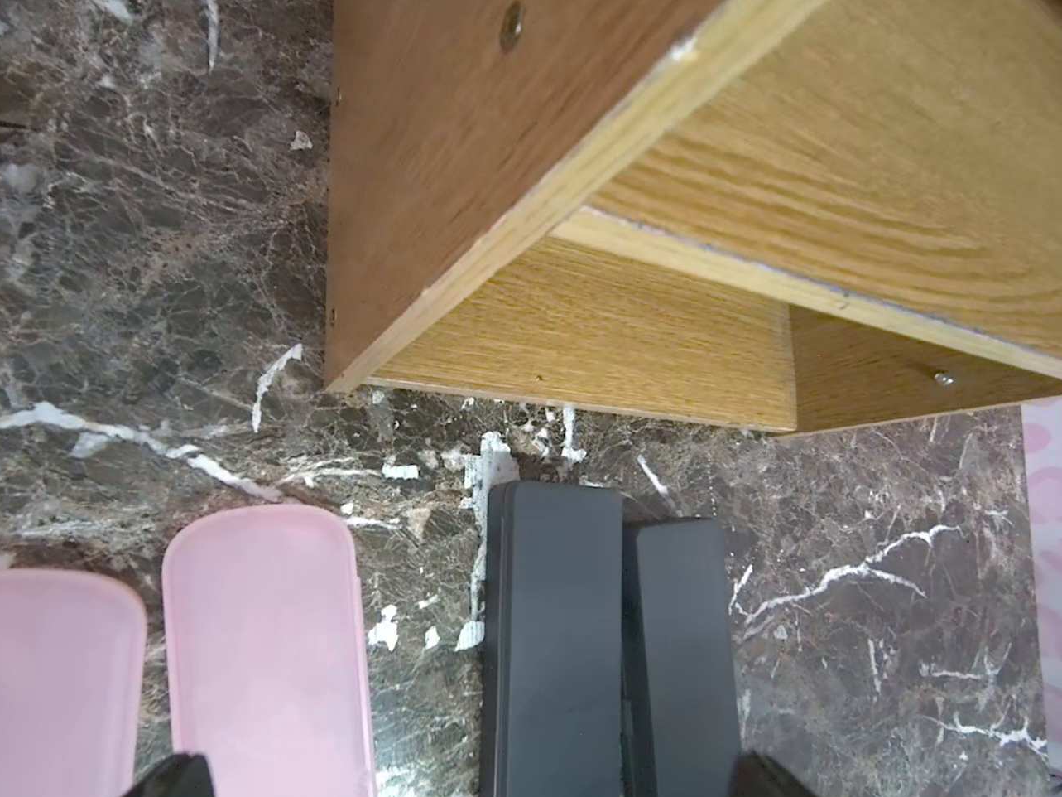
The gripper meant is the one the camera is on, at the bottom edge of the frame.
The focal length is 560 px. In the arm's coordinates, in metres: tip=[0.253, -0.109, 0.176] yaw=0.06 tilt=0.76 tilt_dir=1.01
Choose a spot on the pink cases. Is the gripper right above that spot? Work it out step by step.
Pink cases: pixel (276, 660)
Where the gripper would land: (292, 648)
Gap right in the image ≈ -0.005 m
Gap up in the image ≈ -0.005 m
Image right, in the arm's axes = (cos(yaw), sin(yaw)) = (cos(0.06), sin(0.06)) = (0.998, 0.060)
Image up, in the arm's axes = (-sin(yaw), cos(yaw)) = (-0.060, 0.998)
Move = gap right * image right + gap up * image up = -0.005 * (0.998, 0.060) + (-0.005) * (-0.060, 0.998) = (-0.005, -0.005) m
Target = tip + move = (0.253, -0.109) + (-0.005, -0.005) = (0.248, -0.114) m
Distance to move = sqrt((-0.005)^2 + (-0.005)^2) = 0.007 m
Lined up (within 0.02 m)? 0.007 < 0.02, so yes
